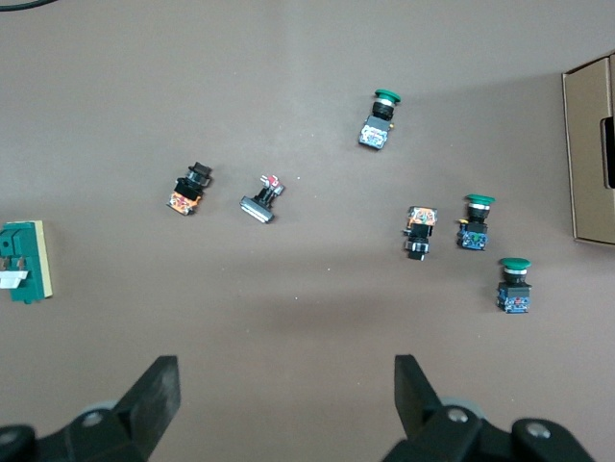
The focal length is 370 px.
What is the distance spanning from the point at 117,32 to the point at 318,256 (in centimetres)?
44.6

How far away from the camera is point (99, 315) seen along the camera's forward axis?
591 mm

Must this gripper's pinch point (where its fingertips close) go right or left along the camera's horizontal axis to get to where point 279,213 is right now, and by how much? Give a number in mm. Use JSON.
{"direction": "left", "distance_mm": 36}

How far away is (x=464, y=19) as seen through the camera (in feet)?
1.734

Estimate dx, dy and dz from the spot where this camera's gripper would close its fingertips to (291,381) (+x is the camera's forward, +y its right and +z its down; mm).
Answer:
(429, -18, 178)

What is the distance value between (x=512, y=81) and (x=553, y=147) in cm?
11.5

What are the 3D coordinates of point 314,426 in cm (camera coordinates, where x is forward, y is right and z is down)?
(60.0, 0.8, 31.5)

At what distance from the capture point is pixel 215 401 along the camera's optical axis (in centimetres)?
60.0

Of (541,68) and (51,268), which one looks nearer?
(541,68)

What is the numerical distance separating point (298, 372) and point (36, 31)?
650 mm

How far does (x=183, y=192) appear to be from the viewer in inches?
21.27

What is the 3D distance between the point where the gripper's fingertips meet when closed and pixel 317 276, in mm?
411

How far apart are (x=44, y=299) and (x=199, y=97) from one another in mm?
406

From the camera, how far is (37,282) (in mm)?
563

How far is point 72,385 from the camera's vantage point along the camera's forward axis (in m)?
0.605

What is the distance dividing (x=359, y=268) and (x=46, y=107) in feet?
1.753

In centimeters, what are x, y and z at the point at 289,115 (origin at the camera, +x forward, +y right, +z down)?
(54.9, -3.0, -17.2)

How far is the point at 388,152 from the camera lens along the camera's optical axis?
1.808 ft

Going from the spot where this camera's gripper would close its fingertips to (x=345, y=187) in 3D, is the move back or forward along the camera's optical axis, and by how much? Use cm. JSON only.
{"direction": "forward", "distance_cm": 39.4}

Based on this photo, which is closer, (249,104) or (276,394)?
(249,104)

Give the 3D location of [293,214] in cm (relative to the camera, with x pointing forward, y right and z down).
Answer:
(56.4, -2.5, -2.8)

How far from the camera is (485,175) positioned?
0.550 m

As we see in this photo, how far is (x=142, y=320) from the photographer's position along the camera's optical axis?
589mm

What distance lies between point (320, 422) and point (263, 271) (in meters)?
0.262

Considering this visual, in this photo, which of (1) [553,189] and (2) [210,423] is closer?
(1) [553,189]
